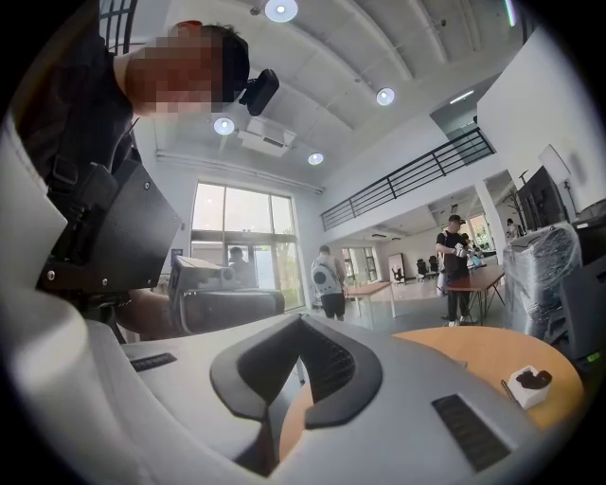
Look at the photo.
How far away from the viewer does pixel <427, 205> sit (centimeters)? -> 363.8 centimeters
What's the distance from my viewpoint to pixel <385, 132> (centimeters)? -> 450.9 centimeters
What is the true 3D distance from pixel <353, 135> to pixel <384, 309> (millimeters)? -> 7259 millimeters
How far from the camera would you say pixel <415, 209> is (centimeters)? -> 407.7 centimeters
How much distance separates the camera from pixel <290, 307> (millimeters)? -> 5569 millimeters
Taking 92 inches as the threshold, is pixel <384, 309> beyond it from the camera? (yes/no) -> Yes
